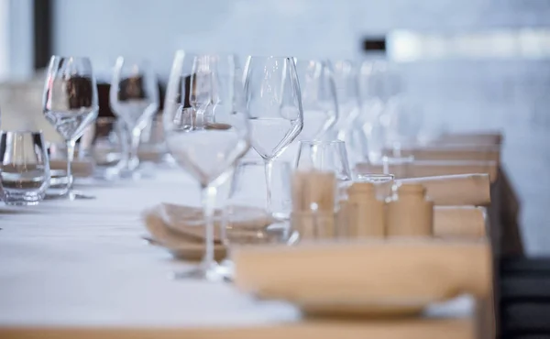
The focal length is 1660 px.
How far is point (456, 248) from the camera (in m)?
1.34
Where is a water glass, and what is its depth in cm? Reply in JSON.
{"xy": [258, 185], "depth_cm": 177.9}
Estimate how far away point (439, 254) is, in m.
1.34
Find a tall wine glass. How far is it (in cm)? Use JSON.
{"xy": [205, 133], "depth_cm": 158.4}
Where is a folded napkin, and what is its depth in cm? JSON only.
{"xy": [431, 169], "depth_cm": 250.3}
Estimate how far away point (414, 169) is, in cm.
248.7
